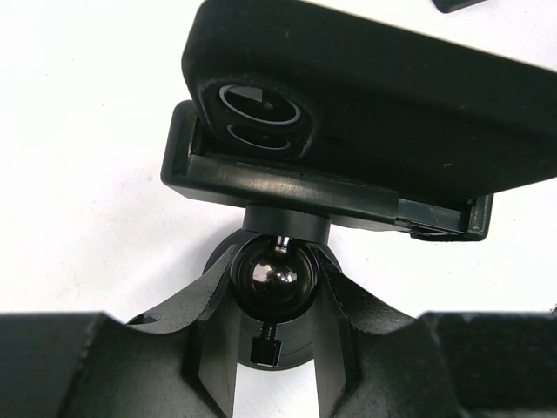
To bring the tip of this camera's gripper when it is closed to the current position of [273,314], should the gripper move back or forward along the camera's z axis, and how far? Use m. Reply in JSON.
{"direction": "back", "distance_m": 0.043}

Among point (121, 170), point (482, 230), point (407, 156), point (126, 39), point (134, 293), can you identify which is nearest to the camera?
point (407, 156)

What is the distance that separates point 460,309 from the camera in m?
0.279

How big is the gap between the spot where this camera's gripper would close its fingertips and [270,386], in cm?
15.1

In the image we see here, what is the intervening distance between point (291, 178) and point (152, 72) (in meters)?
0.278

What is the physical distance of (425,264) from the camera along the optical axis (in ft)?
0.940

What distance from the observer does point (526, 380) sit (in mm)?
30

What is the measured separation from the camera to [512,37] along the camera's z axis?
356 mm

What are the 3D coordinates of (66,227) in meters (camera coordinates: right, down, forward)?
(-0.173, 0.011, 0.273)

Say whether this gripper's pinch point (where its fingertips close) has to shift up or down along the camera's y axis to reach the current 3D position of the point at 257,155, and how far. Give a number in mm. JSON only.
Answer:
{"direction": "up", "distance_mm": 33}

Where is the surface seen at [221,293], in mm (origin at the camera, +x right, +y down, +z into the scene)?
(-17, 22, 96)

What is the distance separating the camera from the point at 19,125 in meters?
0.292

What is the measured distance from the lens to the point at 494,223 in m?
0.301

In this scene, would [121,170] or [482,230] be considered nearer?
[482,230]

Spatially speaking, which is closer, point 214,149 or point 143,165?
point 214,149

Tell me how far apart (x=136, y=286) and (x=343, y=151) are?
23.5 centimetres

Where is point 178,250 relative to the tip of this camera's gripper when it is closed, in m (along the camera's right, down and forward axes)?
(-0.080, 0.012, 0.125)

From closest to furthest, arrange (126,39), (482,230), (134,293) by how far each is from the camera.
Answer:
(482,230), (134,293), (126,39)

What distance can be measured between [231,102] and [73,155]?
0.904ft

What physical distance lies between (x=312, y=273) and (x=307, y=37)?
0.074 m

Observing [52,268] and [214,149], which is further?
[52,268]

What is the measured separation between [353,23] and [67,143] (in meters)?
0.307

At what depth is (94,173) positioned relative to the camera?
28.6cm

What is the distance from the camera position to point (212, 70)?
0.202ft

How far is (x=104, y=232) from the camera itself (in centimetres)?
27.4

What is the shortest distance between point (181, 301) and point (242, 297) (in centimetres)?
1.6

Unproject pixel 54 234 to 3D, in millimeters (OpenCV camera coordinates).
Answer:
(-181, 16, 271)
